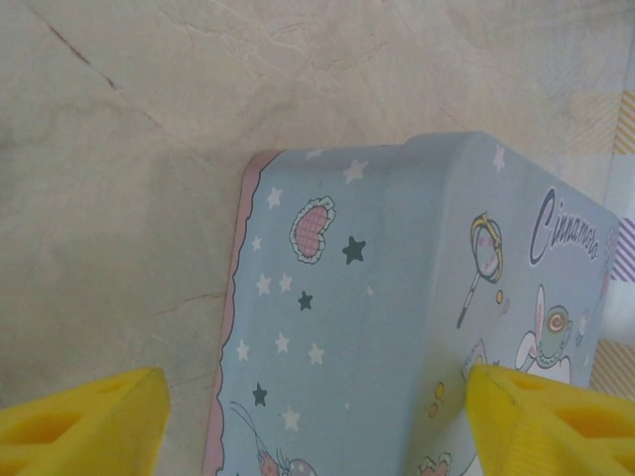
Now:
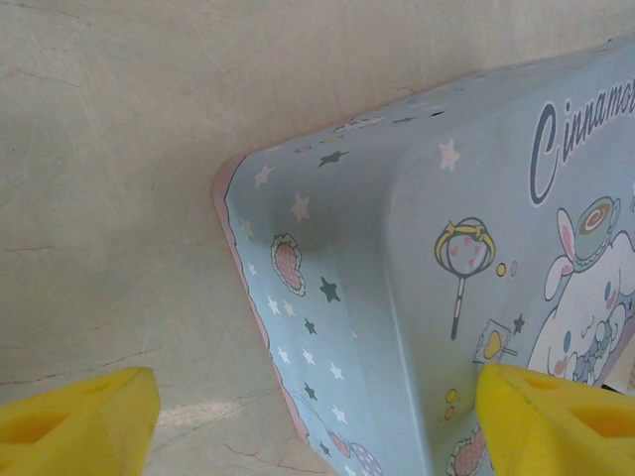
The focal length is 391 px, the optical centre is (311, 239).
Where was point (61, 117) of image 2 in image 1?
out of view
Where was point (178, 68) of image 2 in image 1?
out of view
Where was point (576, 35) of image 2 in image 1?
[464, 99]
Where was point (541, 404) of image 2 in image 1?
on the gripper
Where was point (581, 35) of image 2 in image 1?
[471, 96]
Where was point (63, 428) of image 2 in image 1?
on the gripper
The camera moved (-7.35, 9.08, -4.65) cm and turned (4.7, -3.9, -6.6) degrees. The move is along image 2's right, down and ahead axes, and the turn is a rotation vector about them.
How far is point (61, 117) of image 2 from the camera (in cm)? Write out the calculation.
In image 1: out of view, so can't triangulate
Depth by eye ~ 9.6 cm
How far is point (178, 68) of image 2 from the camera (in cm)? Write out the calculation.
In image 1: out of view, so can't triangulate
Depth by eye ~ 11.1 cm
